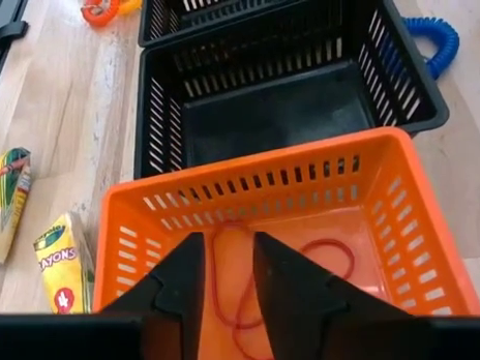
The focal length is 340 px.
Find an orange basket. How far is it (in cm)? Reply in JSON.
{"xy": [339, 187], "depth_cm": 18.0}
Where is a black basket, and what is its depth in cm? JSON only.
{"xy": [307, 73], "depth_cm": 24.6}
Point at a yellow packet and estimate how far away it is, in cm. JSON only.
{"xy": [8, 180], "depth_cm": 26.9}
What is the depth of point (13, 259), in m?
0.26
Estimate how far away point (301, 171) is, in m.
0.17
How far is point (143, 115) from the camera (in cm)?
20.9
